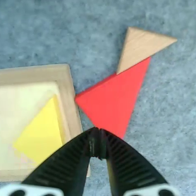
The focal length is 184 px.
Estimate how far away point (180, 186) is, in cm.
21.2
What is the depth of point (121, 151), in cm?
10.2
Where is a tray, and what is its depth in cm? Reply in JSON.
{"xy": [67, 83], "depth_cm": 14.4}
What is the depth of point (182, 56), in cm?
14.1
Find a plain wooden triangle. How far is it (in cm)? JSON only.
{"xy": [142, 46], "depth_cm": 13.0}
